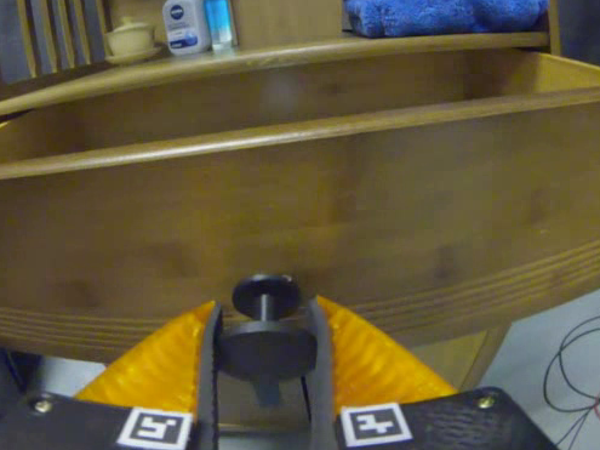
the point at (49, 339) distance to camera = 0.17 metres
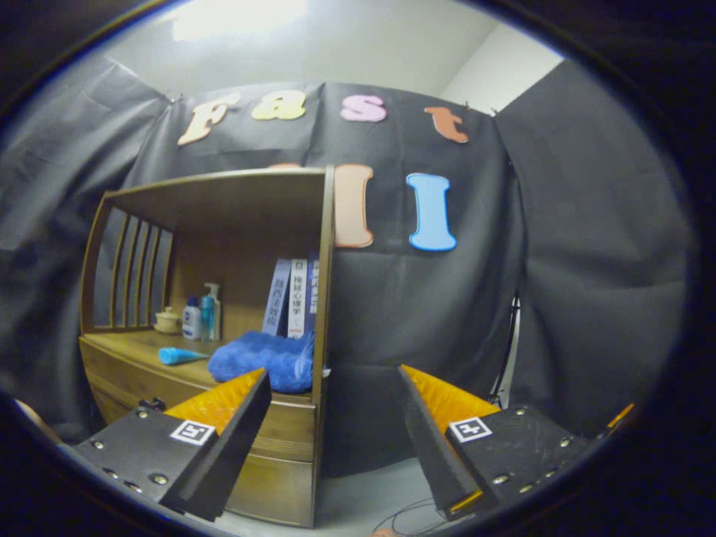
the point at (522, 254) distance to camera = 0.79 metres
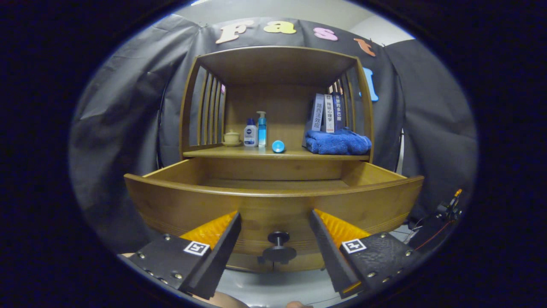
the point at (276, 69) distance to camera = 0.47 metres
